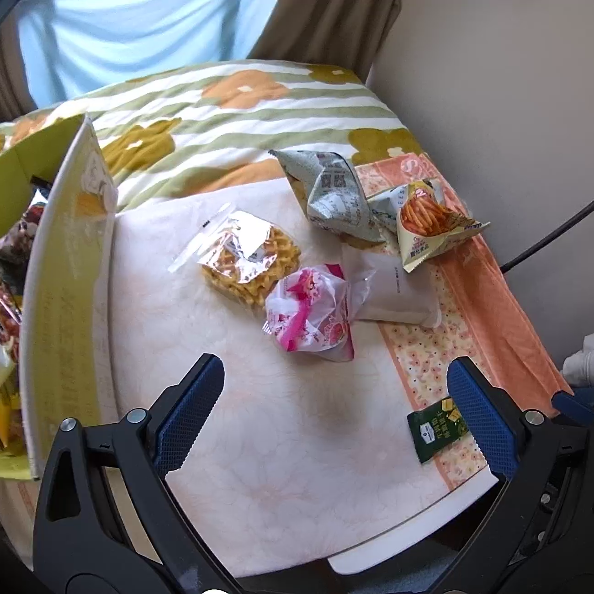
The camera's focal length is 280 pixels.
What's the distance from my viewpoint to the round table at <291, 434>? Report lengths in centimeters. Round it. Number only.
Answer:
21
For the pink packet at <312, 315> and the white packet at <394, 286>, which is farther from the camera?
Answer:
white packet
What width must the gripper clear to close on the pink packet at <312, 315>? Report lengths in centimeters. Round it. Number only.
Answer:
6
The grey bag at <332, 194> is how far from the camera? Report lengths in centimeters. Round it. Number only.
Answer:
25
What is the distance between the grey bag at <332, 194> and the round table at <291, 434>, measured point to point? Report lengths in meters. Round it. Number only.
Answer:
0.22
